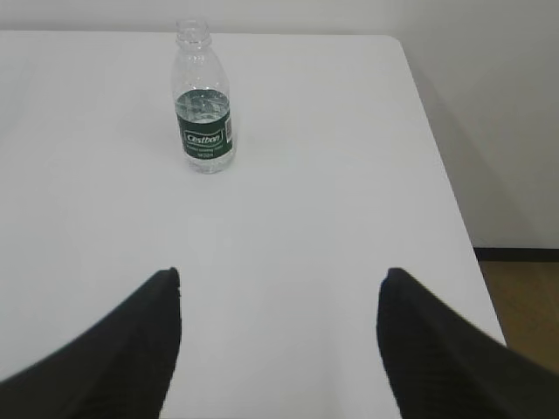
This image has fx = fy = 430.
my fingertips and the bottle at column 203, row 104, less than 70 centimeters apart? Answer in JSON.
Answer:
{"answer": true}
